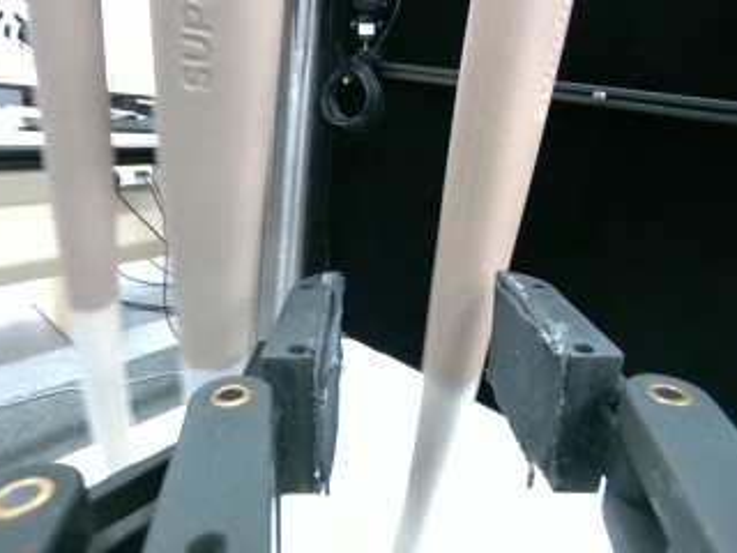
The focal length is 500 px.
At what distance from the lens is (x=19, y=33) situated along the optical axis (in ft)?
4.99

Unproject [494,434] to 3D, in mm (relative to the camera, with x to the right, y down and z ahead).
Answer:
(137, 172, 540)

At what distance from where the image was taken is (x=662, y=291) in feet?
3.41

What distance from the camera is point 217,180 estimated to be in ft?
0.32

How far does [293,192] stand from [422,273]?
1.30 m

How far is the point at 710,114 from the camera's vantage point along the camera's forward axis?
92.6 centimetres

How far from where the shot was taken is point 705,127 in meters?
0.94

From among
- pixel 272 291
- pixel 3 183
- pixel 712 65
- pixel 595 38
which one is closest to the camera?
pixel 272 291

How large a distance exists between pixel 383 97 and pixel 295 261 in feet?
4.14

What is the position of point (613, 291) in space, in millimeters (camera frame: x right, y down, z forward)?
(548, 33, 1104)

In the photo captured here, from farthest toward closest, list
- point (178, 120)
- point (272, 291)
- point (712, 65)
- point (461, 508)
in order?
1. point (712, 65)
2. point (461, 508)
3. point (272, 291)
4. point (178, 120)

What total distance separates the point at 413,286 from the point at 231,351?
53.77 inches

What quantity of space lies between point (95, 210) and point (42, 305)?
2164 millimetres

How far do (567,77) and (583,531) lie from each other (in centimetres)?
96.2

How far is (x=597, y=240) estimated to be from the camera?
1.11 metres

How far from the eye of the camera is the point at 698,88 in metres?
0.94

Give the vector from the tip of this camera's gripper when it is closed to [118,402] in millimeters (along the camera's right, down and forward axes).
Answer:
(-90, 32, 43)

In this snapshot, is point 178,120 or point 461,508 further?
point 461,508

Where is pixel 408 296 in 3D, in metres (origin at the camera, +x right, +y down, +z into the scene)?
(0.120, 0.058, 1.479)

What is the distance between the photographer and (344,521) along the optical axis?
411 mm

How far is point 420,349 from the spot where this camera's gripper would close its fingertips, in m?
1.40

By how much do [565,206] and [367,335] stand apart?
75.4 cm

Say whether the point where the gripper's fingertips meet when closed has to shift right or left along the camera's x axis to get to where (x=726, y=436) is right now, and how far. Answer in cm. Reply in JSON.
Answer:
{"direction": "right", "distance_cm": 3.2}

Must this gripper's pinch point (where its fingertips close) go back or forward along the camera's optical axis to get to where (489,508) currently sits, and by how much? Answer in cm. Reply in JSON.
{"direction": "forward", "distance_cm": 32.7}

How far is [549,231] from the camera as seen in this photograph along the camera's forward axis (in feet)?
3.84

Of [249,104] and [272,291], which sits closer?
[249,104]
